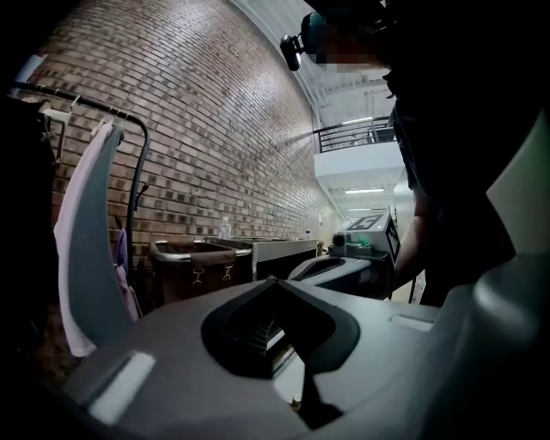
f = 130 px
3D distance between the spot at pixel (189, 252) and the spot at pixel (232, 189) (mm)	555
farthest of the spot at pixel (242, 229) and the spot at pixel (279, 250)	spot at pixel (242, 229)
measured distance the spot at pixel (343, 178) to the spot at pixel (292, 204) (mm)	1918
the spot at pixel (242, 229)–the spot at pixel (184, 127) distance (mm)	856
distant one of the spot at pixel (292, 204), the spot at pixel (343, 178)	spot at pixel (343, 178)
